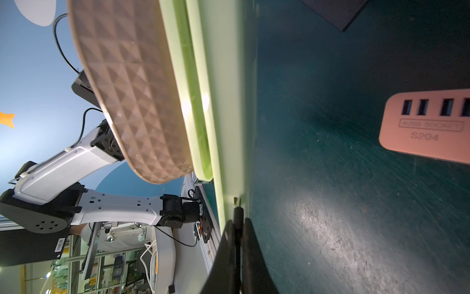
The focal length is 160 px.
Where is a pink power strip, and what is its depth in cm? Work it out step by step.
Pixel: (427, 132)
Edges: (424, 91), (424, 156)
Apparent size = 156 - 91 = 65 px
True size ≈ 5.0 cm
Depth = focal length · true size / apparent size = 160 · 5.0 / 65 = 12.3 cm
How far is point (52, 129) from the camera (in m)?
0.595
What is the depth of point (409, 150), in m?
0.138
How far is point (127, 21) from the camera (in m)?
0.070
